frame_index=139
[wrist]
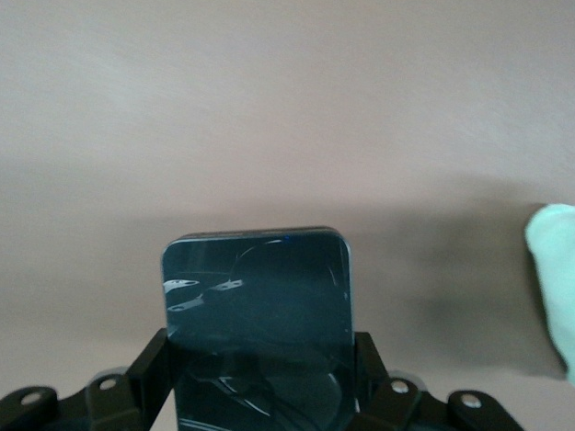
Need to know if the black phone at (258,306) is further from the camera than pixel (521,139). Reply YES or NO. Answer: NO
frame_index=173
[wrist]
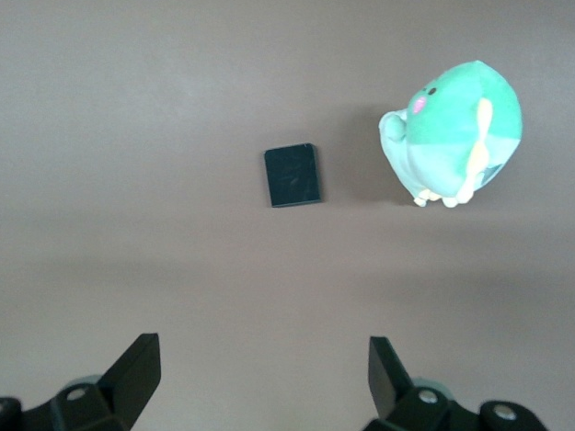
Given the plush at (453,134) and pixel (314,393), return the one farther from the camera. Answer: Pixel (314,393)
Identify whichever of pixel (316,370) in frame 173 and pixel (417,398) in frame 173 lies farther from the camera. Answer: Pixel (316,370) in frame 173
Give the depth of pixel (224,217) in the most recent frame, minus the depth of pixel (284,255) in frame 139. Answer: 15.9 inches
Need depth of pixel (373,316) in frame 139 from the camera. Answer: 9.8 inches
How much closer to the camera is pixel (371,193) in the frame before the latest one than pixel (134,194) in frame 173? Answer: 12.3 inches
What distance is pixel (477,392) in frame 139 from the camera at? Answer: 4.0 inches
